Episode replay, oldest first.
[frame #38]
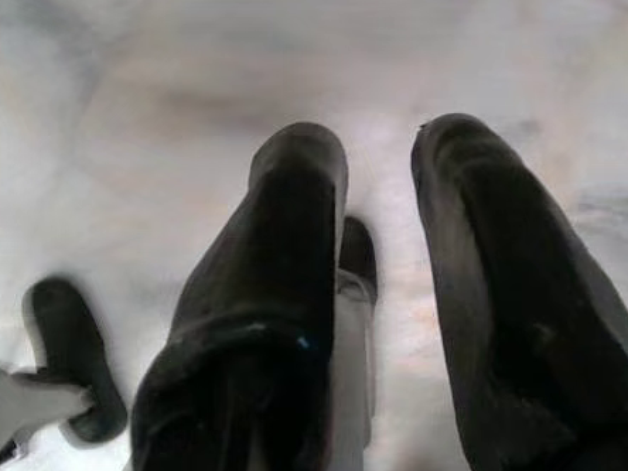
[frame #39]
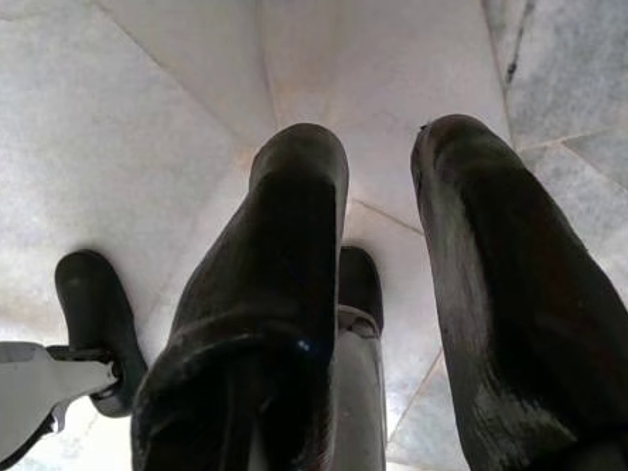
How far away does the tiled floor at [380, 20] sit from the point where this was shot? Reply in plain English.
Roughly 63.6cm.

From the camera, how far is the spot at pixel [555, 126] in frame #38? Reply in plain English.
It's 63.7cm away.

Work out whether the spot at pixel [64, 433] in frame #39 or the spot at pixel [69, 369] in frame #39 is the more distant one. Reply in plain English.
The spot at pixel [64, 433] in frame #39, it's more distant.

